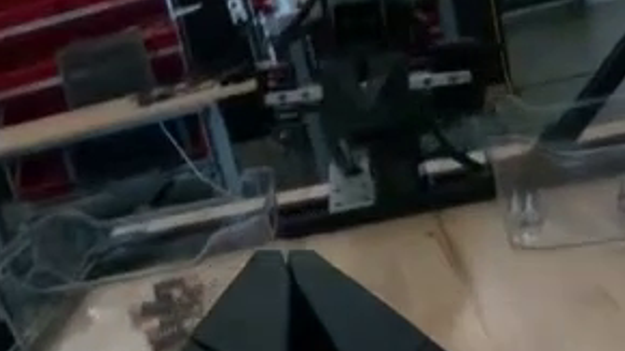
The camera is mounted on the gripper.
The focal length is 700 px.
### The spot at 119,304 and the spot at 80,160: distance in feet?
10.2 ft

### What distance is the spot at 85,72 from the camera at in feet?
11.2 ft

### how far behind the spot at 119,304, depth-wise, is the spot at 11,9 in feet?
9.8 ft

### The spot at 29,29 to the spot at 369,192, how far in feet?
10.7 ft

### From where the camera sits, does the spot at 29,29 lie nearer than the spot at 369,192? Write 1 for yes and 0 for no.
0

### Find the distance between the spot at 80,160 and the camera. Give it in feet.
11.5 ft

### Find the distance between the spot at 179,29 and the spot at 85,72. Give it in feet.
1.8 ft

